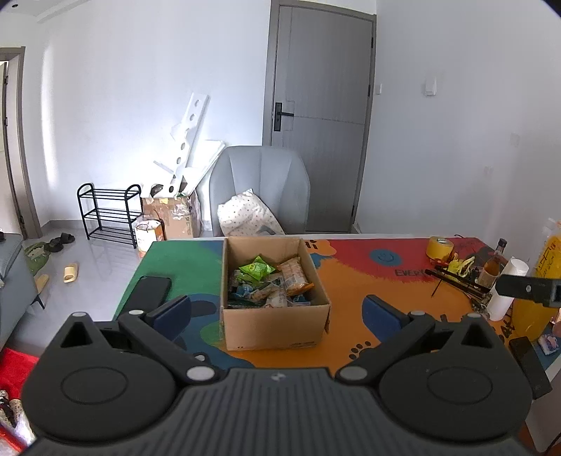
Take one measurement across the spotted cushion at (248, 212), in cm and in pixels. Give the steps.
Actual span ~ 25.2 cm
Edges: (217, 214), (271, 211)
Span in pixels = sqrt((271 - 217)**2 + (214 - 211)**2) = 54 px
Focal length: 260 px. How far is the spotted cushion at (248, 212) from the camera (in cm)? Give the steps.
Depth = focal length * actual span / span in pixels = 260 * 25.2 / 54 = 121.3 cm
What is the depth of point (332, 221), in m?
2.35
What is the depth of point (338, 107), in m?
1.89
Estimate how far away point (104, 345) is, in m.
0.06
